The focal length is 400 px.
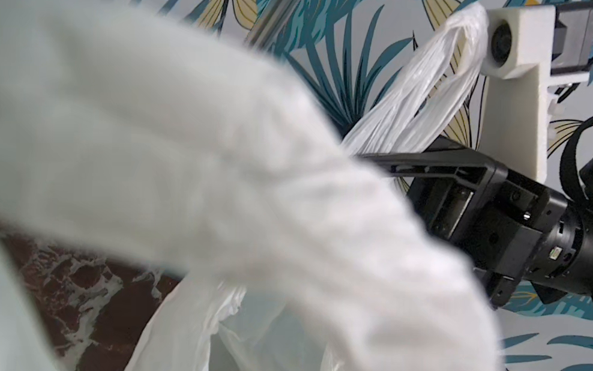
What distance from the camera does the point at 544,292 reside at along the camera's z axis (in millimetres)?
272

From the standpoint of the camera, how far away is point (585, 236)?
24.6 centimetres

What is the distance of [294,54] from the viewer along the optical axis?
0.83 meters

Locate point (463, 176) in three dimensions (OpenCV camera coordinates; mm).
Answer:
(86, -3, 215)

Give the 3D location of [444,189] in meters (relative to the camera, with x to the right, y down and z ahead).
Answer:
(0.078, 0.003, 0.218)

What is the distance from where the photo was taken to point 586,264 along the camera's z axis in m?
0.25

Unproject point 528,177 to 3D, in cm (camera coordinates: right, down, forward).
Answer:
(11.9, -0.2, 21.2)

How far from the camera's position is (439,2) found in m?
0.68

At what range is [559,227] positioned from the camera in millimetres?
237

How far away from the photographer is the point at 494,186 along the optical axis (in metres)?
0.21

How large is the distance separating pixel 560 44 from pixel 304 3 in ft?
2.15

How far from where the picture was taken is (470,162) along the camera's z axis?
0.692ft

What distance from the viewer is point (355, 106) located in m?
0.79

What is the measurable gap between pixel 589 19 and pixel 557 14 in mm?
16
